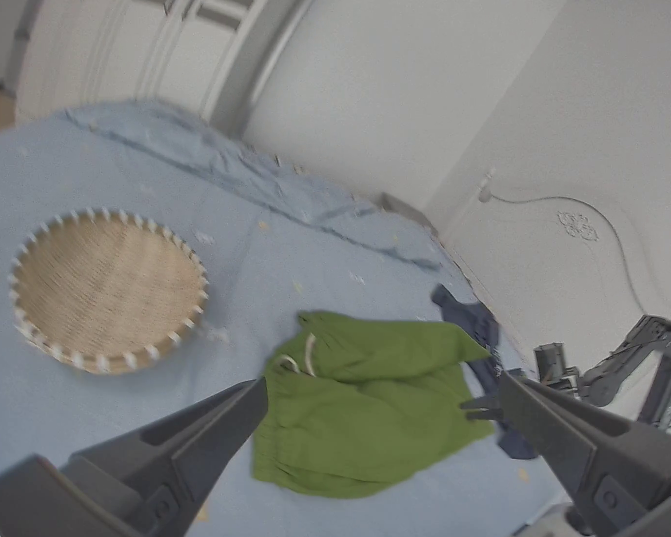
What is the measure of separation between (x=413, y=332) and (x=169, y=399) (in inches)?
18.29

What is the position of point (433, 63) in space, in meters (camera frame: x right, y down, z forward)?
(0.624, -1.432, 1.350)

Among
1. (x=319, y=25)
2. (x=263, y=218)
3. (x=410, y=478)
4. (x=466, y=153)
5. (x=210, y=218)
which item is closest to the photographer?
(x=410, y=478)

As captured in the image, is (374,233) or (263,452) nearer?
(263,452)

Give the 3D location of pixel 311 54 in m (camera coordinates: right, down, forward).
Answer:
(-0.210, -1.358, 1.324)

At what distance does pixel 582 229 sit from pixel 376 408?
104.7 centimetres

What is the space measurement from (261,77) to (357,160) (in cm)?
87.3

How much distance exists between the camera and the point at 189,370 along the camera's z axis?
1.046 ft

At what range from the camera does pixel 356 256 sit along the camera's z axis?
2.708 feet

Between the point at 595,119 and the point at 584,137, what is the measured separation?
0.123 meters

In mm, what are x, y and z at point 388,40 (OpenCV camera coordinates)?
(287, -1503, 1274)

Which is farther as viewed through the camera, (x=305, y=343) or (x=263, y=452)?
(x=305, y=343)

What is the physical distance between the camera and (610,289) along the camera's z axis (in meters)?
0.562

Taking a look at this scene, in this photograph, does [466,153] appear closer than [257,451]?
No

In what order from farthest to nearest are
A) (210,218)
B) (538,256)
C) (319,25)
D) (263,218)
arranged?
(319,25) → (538,256) → (263,218) → (210,218)

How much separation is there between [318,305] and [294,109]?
152.4 cm

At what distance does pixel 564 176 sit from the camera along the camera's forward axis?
0.829m

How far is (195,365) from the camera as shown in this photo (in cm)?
32.9

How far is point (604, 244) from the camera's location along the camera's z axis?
1.995ft

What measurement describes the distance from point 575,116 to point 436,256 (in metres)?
1.088

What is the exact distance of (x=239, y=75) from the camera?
113.6 centimetres

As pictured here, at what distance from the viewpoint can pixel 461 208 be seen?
58.86 inches

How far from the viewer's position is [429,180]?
1873mm
